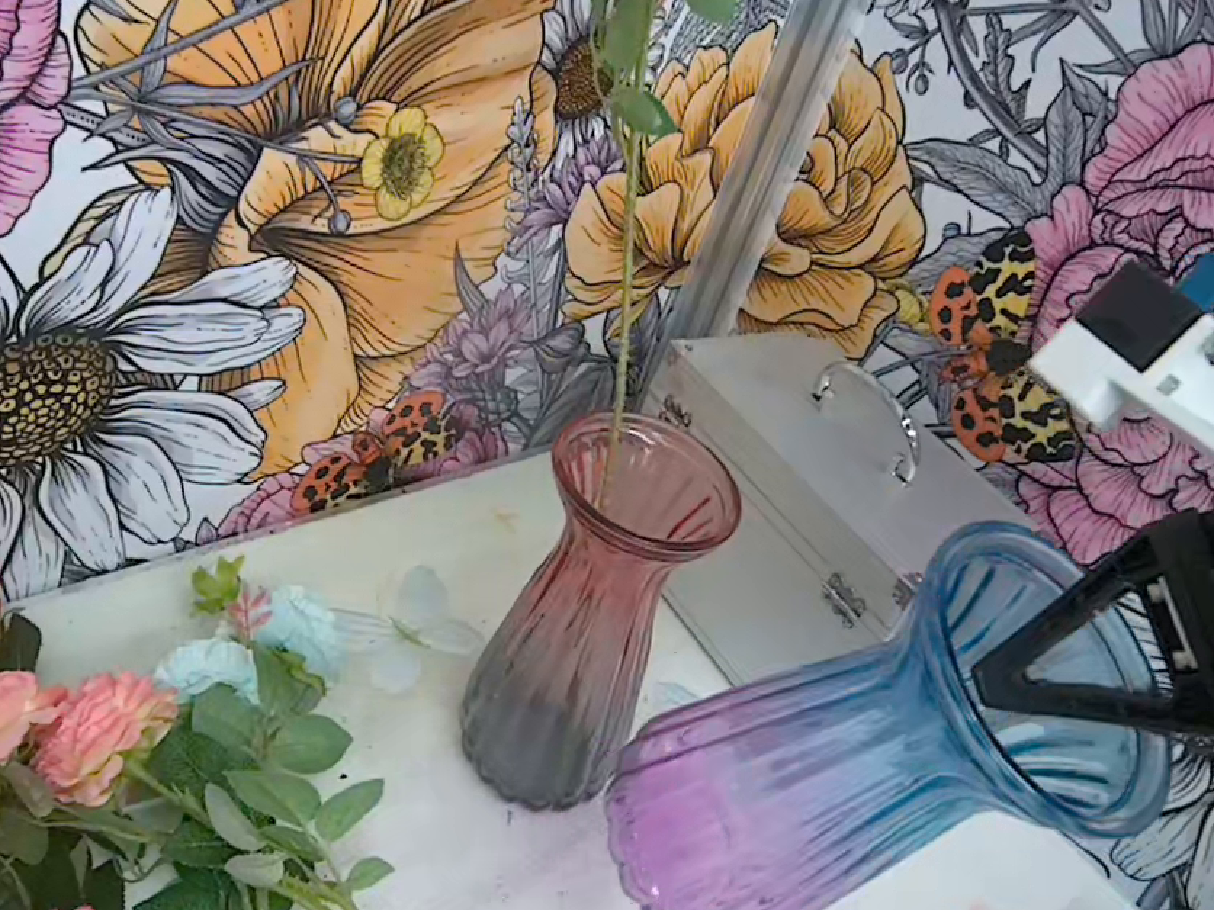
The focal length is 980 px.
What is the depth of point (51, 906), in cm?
45.5
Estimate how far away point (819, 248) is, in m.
0.813
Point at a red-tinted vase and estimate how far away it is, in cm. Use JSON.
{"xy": [542, 695], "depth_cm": 54.6}
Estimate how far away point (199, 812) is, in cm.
47.7
